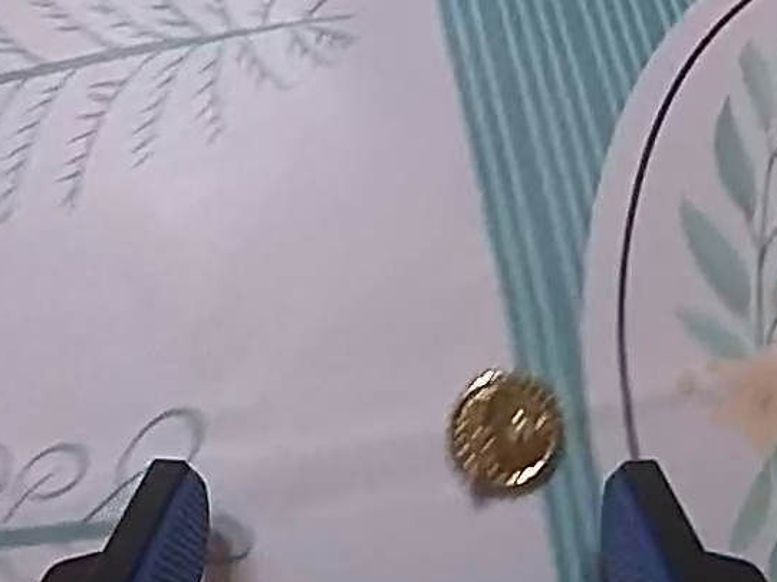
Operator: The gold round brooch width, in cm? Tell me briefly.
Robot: Around 2.1 centimetres across.
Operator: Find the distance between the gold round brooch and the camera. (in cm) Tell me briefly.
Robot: 14.6 centimetres, roughly.
